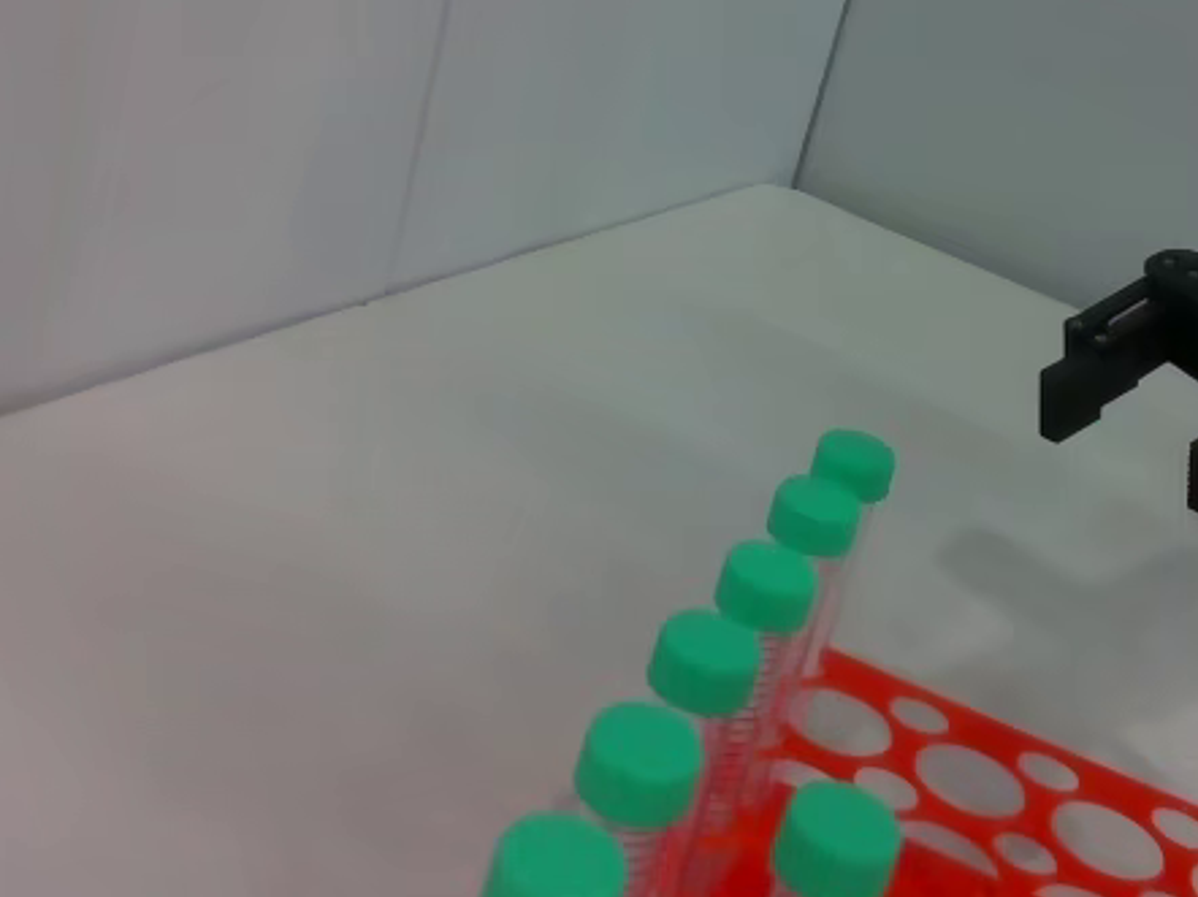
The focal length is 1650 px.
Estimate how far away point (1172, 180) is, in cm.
94.1
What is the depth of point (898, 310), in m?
0.875
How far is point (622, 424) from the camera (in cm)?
65.9
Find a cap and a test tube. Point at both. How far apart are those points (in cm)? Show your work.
Cap: pixel (836, 844), depth ≈ 29.3 cm
Test tube: pixel (638, 768), depth ≈ 28.6 cm
Offset in the image plane ≈ 3.7 cm
Depth offset = 29.3 - 28.6 = 0.7 cm
Straight-line distance = √(offset in the image plane² + depth offset²) = √(3.7² + 0.7²) = 3.8 cm
